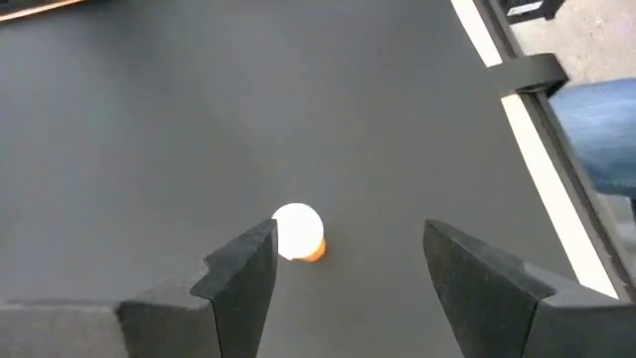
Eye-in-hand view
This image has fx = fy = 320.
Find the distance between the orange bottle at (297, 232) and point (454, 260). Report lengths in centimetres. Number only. 9.0
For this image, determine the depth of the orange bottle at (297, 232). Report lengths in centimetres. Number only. 16.2
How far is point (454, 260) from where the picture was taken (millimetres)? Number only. 85
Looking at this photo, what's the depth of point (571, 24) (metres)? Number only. 1.224
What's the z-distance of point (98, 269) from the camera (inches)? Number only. 9.0
